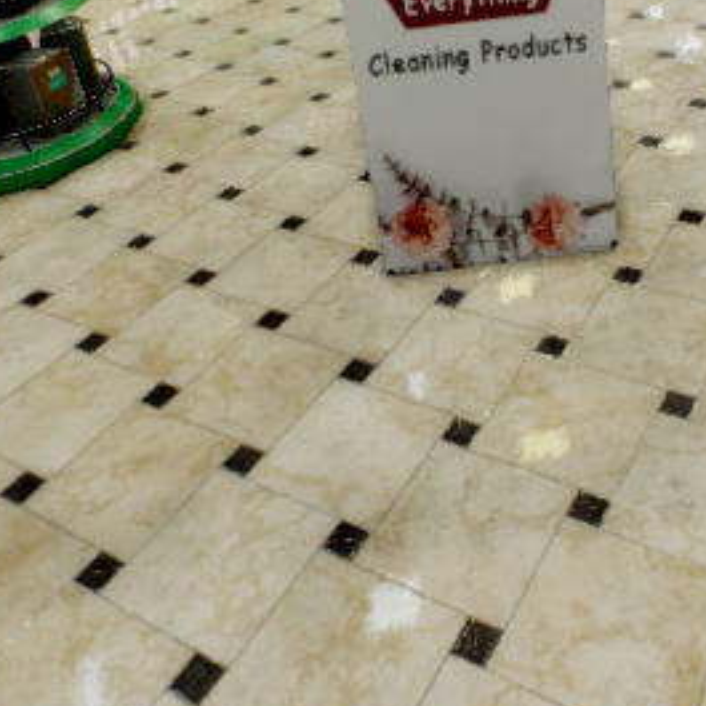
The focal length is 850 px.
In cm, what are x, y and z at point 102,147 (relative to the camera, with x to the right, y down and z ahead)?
(-121, -104, 430)

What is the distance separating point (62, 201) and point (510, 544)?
2.77 m

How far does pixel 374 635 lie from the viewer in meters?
2.11

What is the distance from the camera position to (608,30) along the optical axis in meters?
4.54

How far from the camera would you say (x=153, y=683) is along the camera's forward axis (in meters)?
2.15

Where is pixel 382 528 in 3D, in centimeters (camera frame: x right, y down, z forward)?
(9, 43, 232)

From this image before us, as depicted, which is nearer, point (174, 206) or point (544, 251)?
point (544, 251)

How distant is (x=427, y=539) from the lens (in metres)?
2.26

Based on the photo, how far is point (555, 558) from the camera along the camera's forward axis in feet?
7.02

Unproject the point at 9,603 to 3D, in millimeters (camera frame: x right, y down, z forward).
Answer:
(-818, 578, 2408)

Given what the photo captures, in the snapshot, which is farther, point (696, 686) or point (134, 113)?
point (134, 113)

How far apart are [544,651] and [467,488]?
485mm

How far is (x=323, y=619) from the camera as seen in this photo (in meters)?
2.17

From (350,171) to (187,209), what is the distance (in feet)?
2.35

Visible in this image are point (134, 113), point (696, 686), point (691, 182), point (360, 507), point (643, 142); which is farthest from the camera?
point (134, 113)

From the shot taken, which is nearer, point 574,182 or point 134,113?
point 574,182

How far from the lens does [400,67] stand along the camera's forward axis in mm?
2725

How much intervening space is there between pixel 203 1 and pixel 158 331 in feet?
12.9

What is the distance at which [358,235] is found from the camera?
3376 millimetres

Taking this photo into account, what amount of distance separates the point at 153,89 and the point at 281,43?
0.84m

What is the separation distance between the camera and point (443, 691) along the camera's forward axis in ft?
6.48

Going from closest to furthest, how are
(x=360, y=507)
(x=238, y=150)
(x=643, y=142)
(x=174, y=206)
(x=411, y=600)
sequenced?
(x=411, y=600) < (x=360, y=507) < (x=643, y=142) < (x=174, y=206) < (x=238, y=150)

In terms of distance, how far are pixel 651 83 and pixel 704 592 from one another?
2.79 m
